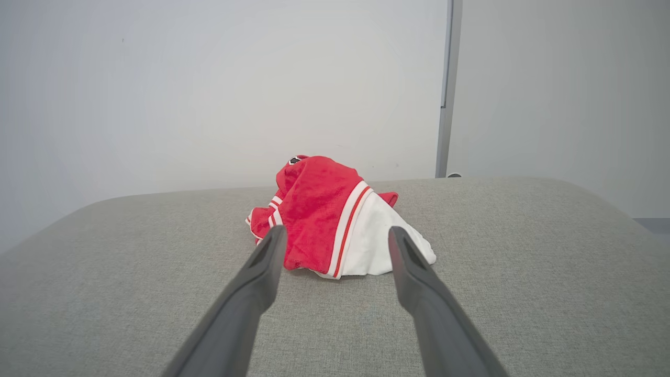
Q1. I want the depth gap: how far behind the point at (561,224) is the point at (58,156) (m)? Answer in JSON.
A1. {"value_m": 0.419}

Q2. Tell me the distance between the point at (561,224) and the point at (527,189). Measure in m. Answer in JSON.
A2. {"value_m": 0.106}

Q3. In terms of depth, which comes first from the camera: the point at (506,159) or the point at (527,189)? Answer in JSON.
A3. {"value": "point at (527,189)"}

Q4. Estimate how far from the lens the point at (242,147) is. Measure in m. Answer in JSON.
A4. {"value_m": 0.699}

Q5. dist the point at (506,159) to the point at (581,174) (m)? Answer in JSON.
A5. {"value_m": 0.215}

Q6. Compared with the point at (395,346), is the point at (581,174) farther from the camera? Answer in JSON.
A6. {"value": true}

